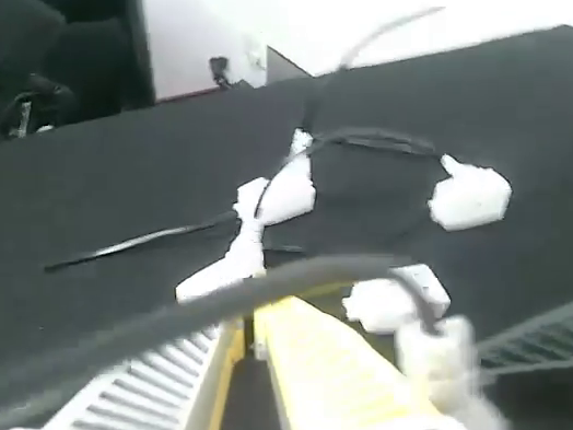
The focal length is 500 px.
depth of point (x=207, y=49)
Report lengths in inches. -> Approximately 57.9 inches.
Give me the direct distance from point (x=359, y=420) to point (x=336, y=309). Report lengths in inches. -> Around 8.6 inches, point to point.
Which of point (x=300, y=348) and point (x=336, y=309) is at the front, depth-wise? -> Point (x=300, y=348) is closest.
Taking depth into account, what's the distance between point (x=107, y=71) and point (x=207, y=49), in inches? -> Approximately 12.8 inches.
So how far away from us is point (x=359, y=420) in this picture, in inches? -> Estimated at 3.2 inches.
Tell me the distance from the viewpoint to point (x=548, y=222). Report lengths in inches. -> The depth is 14.0 inches.
